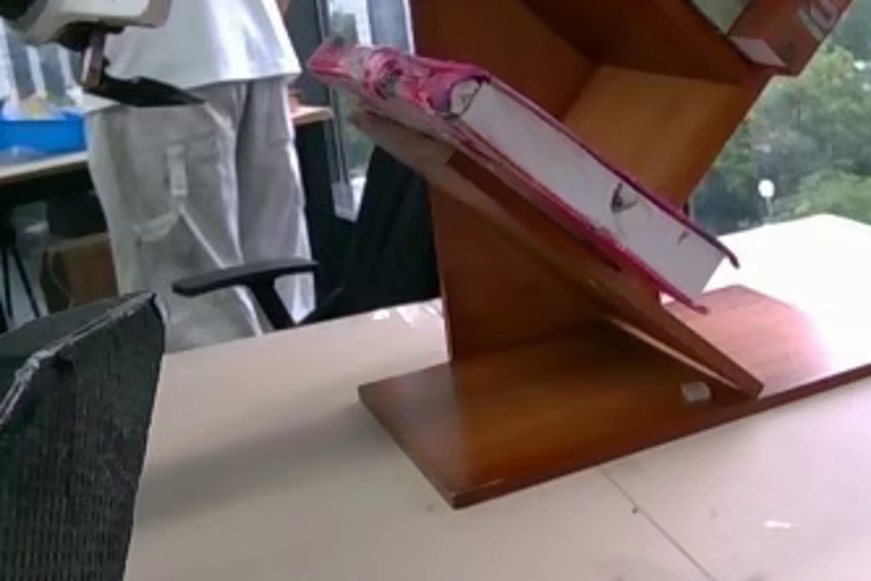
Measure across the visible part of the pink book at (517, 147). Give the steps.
Physical size ≈ 20.9 cm
Endpoints: (353, 45), (715, 271)
Size in the image = √((715 − 353)² + (271 − 45)²) = 427 px
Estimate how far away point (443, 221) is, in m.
0.639
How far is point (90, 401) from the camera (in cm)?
8.1
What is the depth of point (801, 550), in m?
0.436
